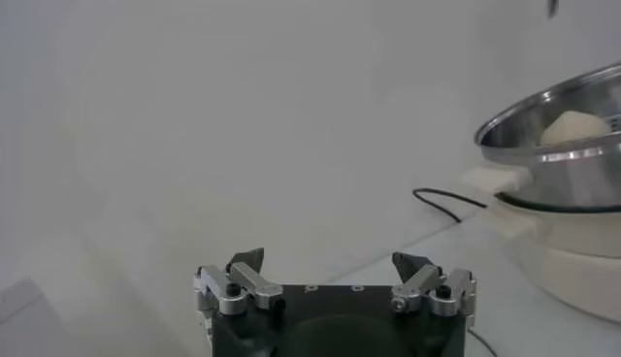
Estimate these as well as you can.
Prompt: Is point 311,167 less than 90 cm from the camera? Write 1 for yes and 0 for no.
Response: 1

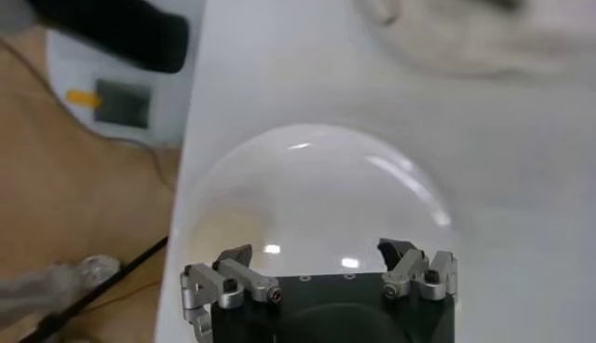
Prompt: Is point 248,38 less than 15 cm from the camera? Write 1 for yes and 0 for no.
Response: 0

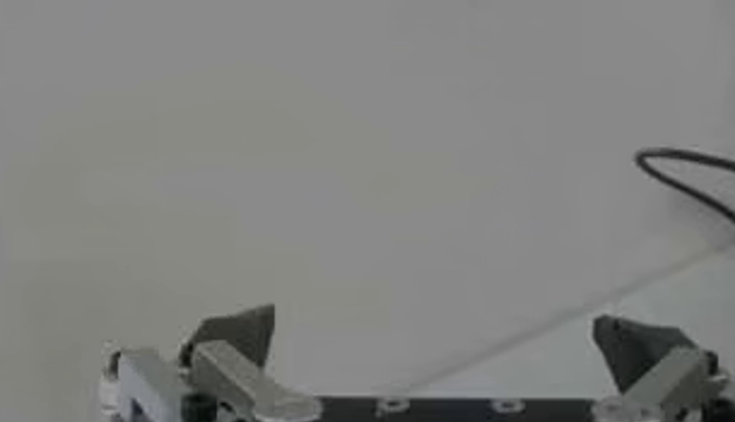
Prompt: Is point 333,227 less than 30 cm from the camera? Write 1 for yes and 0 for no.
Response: 0

